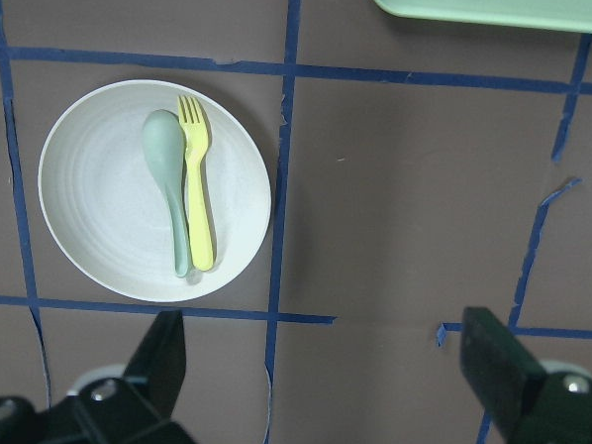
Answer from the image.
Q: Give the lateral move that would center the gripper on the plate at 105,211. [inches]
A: It comes to 7.3 inches left.
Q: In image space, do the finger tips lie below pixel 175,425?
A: No.
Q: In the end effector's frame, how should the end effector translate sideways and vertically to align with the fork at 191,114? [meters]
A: It's 0.097 meters left and 0.067 meters up in the gripper's frame.
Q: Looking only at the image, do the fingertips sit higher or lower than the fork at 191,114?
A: In the image, the fingertips appear lower than the fork at 191,114.
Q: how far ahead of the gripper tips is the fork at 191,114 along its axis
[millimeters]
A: 243 millimeters.
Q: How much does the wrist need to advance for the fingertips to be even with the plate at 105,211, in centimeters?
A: That'd be 26.1 centimeters.
